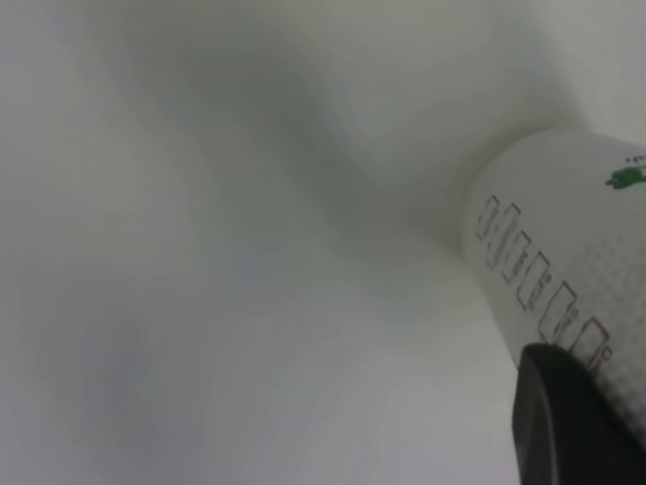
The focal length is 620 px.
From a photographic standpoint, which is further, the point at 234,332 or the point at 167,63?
the point at 234,332

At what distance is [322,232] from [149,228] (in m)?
0.06

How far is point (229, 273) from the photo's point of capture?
0.767 ft

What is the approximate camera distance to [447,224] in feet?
0.78

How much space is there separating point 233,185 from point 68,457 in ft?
0.41

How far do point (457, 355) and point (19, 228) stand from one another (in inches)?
6.79

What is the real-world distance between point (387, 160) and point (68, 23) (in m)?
0.12

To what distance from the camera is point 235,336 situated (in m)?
0.24

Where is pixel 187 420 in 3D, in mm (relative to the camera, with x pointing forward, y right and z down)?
(247, -57, 68)

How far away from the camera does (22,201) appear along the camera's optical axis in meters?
0.22

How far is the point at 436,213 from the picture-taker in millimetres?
236

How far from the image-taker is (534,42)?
225 millimetres

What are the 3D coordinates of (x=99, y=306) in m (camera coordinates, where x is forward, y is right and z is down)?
(0.231, -0.086, 0.021)

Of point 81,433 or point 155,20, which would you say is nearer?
point 155,20

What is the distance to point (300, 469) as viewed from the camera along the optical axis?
258mm

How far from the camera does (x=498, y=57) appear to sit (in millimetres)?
225
